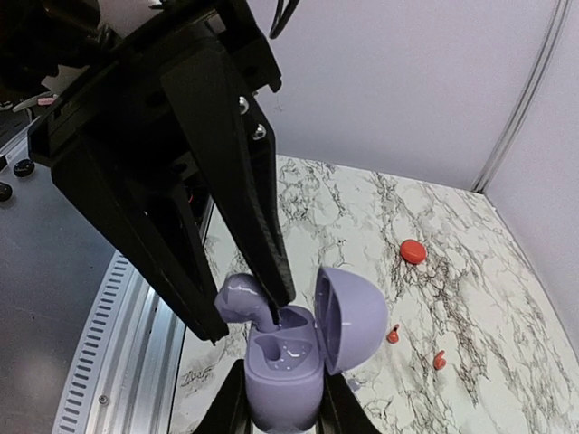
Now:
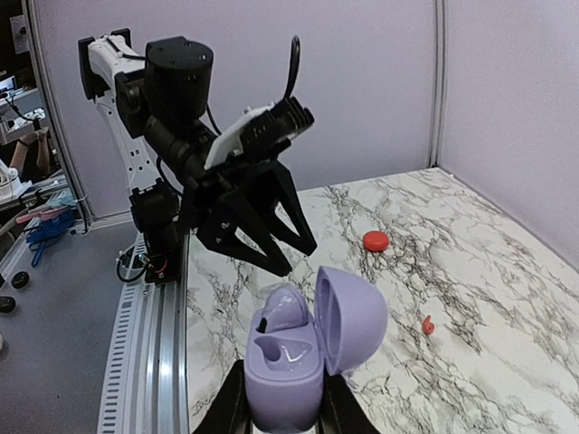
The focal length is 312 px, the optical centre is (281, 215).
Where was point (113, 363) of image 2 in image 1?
[104, 298]
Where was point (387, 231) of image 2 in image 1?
[425, 244]
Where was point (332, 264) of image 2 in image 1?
[364, 260]
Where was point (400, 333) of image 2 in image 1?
[412, 359]
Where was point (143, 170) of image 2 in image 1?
hidden
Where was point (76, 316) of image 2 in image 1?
[75, 228]
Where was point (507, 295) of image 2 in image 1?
[513, 354]
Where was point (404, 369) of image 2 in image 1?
[407, 398]
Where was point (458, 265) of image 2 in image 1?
[480, 306]
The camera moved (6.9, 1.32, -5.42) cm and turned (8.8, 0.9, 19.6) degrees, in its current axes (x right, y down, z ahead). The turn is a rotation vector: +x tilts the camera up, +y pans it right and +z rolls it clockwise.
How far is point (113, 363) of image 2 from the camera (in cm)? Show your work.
In image 1: (104, 298)
Lens distortion: too large to triangulate
Depth ≈ 37.5 cm
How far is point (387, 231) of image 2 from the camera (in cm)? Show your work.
In image 1: (425, 244)
Lens distortion: too large to triangulate
Depth ≈ 59.8 cm
